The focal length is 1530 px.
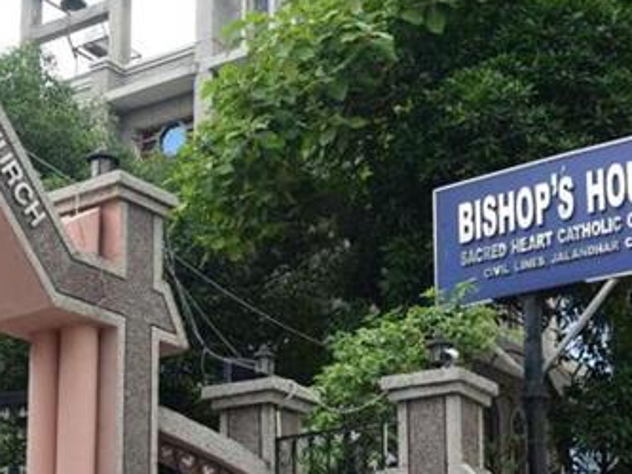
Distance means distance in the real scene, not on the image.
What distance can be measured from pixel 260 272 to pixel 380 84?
4.76 m

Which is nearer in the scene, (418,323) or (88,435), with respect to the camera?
(88,435)

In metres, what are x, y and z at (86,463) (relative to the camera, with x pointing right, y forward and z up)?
(-1.20, 7.95, -1.19)

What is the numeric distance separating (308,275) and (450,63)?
4328 mm

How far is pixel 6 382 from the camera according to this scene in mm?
16404

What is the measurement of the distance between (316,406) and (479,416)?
1534 mm

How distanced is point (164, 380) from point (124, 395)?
904cm

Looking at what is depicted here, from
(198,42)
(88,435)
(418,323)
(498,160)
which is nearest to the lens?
(88,435)

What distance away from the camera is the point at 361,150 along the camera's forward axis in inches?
546

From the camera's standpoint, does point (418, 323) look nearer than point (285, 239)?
Yes

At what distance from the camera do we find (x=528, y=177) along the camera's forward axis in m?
10.8

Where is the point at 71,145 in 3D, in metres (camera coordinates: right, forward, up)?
(-3.54, 21.98, 1.34)

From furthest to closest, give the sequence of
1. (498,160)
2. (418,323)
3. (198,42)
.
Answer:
(198,42), (498,160), (418,323)

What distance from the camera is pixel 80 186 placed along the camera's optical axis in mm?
8652

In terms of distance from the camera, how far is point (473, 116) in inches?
509

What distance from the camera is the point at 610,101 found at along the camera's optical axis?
13.2m

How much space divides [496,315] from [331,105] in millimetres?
2888

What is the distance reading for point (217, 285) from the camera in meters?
17.7

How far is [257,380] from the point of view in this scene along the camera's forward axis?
953 cm

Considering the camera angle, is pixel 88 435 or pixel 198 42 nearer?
pixel 88 435

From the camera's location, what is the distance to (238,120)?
44.7 feet

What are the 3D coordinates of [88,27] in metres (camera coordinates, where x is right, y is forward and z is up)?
(-4.68, 31.26, 4.32)

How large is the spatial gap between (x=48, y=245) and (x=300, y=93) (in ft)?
18.7
